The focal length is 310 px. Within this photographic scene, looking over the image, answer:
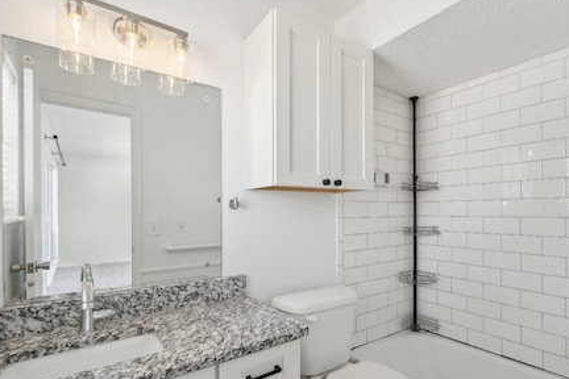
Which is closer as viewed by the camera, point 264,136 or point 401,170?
point 264,136

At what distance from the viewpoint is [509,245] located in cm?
169

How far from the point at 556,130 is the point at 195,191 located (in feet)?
6.31

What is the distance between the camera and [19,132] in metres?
1.27

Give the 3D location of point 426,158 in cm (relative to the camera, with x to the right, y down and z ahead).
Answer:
(107, -23, 220)

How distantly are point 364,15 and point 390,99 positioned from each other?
0.62m

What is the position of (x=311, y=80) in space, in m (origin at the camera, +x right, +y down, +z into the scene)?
(0.15, -0.52, 1.53)

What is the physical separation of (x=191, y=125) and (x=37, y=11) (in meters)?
0.63

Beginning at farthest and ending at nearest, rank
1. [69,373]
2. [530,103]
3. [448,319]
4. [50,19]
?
[448,319] → [530,103] → [50,19] → [69,373]

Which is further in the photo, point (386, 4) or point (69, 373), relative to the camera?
point (386, 4)

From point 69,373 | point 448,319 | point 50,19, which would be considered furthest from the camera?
point 448,319

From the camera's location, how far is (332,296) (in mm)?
1565

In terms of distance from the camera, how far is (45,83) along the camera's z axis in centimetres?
132

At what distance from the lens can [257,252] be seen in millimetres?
1662

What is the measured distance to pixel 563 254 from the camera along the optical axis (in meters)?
1.45

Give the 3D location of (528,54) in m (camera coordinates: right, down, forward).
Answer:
(1.39, -0.76, 1.63)

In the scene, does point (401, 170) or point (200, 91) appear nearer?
point (200, 91)

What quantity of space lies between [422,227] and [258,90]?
60.4 inches

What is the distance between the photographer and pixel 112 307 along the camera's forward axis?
51.2 inches

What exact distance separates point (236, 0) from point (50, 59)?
0.88 meters

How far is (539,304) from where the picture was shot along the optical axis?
153cm

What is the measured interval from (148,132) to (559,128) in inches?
81.9

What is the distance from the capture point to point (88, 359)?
3.51ft
